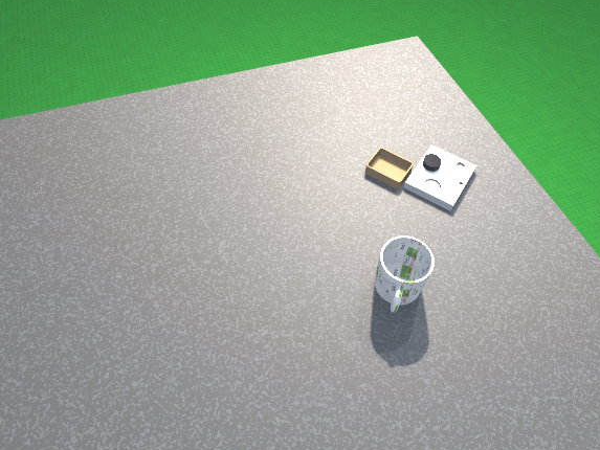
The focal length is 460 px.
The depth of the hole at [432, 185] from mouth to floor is 5 millimeters.
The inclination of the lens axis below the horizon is 56 degrees.
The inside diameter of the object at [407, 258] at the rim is 73 millimeters.
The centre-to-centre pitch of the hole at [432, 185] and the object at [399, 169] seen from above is 87 millimeters.
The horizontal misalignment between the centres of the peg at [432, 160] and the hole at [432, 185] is 50 millimeters.
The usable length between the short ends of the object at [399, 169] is 68 millimeters.
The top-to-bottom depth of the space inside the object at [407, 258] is 74 millimeters.
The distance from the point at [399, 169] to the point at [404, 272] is 226 millimeters.
